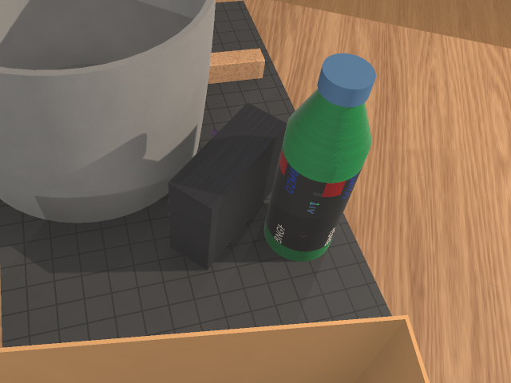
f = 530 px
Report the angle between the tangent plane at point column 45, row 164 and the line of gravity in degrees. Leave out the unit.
3
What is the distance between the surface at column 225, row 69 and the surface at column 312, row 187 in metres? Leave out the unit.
0.21
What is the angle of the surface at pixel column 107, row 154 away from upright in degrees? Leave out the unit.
3
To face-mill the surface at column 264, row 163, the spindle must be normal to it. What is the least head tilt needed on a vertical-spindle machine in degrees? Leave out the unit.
90
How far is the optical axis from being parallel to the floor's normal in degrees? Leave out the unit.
38
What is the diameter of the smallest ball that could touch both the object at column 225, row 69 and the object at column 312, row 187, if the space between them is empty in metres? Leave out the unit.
0.15
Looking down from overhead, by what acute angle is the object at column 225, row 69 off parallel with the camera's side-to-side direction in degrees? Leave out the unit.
16
